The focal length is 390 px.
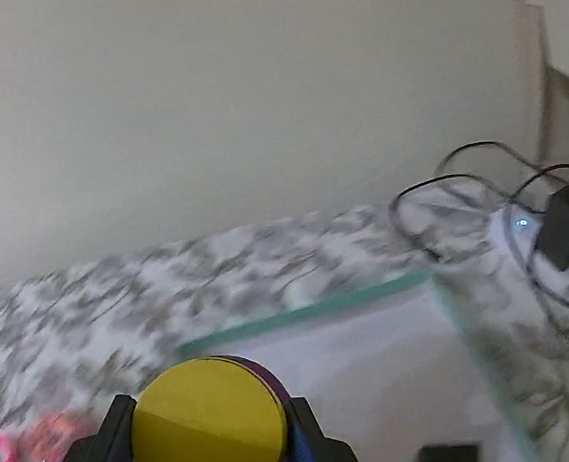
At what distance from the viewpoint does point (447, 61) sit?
0.420 metres

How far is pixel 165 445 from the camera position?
0.092m

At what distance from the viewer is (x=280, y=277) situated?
0.387 metres

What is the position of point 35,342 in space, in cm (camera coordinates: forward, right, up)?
(37.4, -29.0, -12.4)

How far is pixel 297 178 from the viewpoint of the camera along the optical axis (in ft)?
1.607

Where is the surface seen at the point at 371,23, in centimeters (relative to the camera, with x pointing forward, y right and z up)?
(39.3, 10.7, 23.7)

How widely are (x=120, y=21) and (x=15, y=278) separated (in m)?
0.440

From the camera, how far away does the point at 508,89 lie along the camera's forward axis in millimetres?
437

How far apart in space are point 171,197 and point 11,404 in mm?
317

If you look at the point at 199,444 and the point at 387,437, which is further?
the point at 387,437

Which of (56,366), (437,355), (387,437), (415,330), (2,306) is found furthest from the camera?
(2,306)

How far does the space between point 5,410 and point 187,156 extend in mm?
362

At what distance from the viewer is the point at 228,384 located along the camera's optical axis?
0.330ft

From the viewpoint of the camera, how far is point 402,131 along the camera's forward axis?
18.45 inches

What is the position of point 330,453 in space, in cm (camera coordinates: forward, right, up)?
(8.2, 1.3, -5.2)

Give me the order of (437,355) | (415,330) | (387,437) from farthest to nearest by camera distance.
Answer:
1. (415,330)
2. (437,355)
3. (387,437)

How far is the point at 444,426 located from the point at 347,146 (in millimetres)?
338

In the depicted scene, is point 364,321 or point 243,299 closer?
point 364,321

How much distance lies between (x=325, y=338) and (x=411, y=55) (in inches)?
13.29

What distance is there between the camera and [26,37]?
0.348m

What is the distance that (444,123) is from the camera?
1.527 feet

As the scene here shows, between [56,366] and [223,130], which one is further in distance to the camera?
[223,130]

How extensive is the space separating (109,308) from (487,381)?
0.382 m
